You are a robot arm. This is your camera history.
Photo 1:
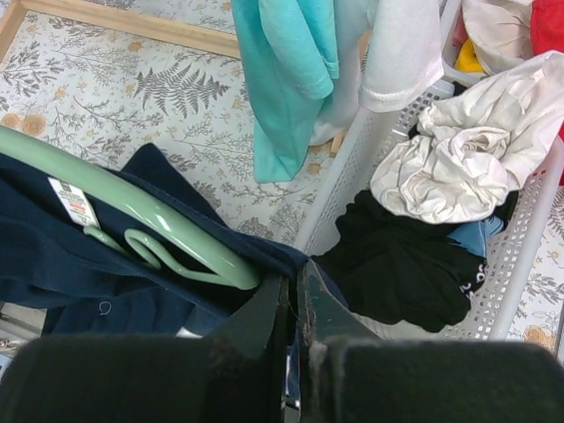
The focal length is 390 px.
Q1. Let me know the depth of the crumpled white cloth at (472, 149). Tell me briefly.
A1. Looks like 47.7 centimeters.

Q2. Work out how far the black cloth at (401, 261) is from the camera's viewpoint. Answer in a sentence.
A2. The depth is 47.8 centimeters.

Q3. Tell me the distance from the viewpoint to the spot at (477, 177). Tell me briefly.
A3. Looks like 45.4 centimeters.

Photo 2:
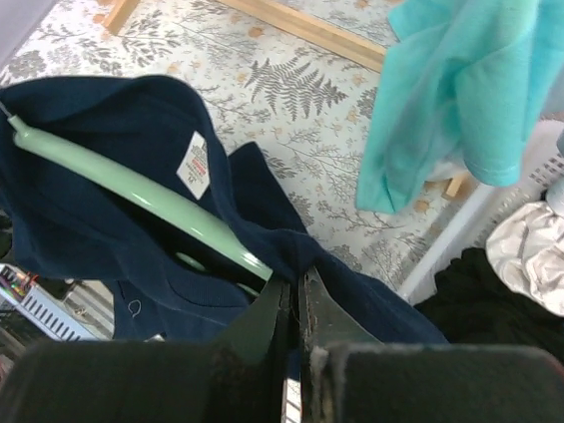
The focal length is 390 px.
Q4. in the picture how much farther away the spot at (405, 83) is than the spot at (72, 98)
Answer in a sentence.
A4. That's about 34.8 centimeters.

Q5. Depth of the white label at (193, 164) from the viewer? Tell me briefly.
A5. About 21.6 centimeters.

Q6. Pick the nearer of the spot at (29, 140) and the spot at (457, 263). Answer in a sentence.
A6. The spot at (29, 140) is closer.

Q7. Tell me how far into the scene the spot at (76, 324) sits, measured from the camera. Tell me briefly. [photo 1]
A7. 52.4 centimeters or so.

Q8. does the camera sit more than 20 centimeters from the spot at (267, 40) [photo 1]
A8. yes

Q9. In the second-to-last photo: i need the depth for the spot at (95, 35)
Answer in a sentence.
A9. The camera is 68.2 centimeters from the spot at (95, 35).

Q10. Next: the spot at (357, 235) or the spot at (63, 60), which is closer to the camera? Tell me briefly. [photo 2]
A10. the spot at (357, 235)

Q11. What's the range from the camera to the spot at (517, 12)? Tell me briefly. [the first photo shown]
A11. Roughly 50.8 centimeters.

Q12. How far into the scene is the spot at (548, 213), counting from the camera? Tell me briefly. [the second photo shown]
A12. Roughly 45.5 centimeters from the viewpoint.

